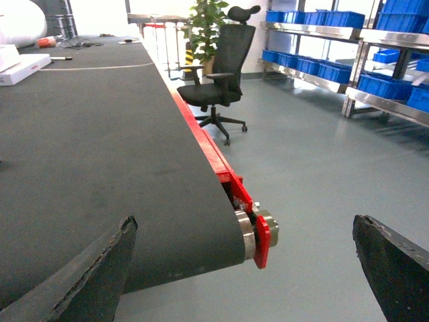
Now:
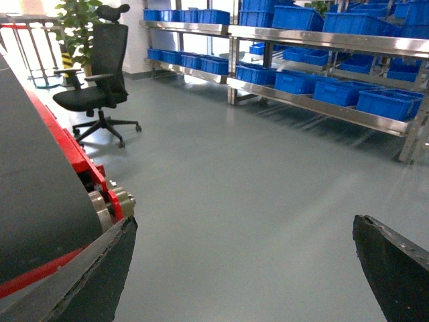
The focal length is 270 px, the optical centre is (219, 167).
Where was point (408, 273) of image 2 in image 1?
on the gripper
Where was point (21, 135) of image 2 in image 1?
[167, 132]
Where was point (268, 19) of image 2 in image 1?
[417, 22]
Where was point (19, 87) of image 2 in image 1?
[162, 82]
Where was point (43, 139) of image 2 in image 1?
[186, 139]
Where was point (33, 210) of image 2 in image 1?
[185, 220]
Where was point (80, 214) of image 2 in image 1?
[228, 235]
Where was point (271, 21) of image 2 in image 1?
[421, 25]
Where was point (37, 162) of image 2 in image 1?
[183, 163]
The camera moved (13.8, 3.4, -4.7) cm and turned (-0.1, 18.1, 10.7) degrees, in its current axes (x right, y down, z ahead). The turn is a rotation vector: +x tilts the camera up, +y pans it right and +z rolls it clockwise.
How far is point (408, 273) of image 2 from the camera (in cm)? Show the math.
Match in image 1: it moves with the camera, so can't triangulate
Estimated depth ~ 7.5 cm
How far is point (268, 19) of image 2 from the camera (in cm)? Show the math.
Match in image 1: (417, 22)
Lens distortion: small
Corrected for the turn = (417, 22) rotated by (0.1, -18.1, -10.7) degrees = (284, 19)
Disparity in x = 284 - 268 = 16 px
Pixels from centre = 284 - 219 = 65 px
Depth = (focal length * move right - pixels from centre * move ahead) / disparity = (270 * 13.8 - 65 * (-4.7)) / 16 = (3726 - (-305.5)) / 16 = 4031.5 / 16 = 252.0 cm
